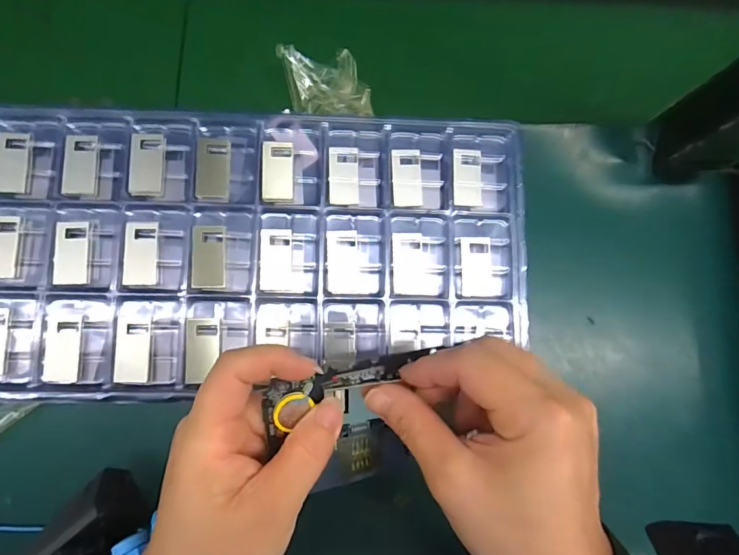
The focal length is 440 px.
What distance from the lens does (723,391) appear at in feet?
1.204

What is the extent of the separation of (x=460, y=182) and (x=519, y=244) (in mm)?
63

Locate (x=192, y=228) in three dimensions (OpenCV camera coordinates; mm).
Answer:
(-125, -34, 305)

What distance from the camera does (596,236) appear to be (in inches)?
14.90

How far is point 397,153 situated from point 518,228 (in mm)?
105

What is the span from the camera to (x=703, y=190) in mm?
390

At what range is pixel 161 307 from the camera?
0.303 metres

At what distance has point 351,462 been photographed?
0.229 m

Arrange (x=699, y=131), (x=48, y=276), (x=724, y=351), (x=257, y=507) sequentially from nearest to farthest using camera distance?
(x=257, y=507) → (x=48, y=276) → (x=699, y=131) → (x=724, y=351)

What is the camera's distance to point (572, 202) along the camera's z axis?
38.0 cm

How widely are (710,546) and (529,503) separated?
0.225ft

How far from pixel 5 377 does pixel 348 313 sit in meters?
0.233

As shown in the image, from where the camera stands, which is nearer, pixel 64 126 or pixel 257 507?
pixel 257 507

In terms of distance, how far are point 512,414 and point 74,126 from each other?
34.7cm

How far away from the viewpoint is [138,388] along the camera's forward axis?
11.48 inches

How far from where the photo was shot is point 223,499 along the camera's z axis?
0.182m

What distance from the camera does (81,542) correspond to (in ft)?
0.688

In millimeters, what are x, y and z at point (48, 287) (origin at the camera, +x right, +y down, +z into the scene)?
(-218, 6, 291)

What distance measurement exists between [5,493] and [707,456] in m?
0.518

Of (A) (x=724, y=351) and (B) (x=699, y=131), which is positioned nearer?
(B) (x=699, y=131)

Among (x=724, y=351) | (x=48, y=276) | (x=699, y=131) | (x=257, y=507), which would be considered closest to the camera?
(x=257, y=507)

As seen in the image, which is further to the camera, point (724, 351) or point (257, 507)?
point (724, 351)

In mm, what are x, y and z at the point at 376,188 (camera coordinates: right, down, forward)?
(4, -67, 332)
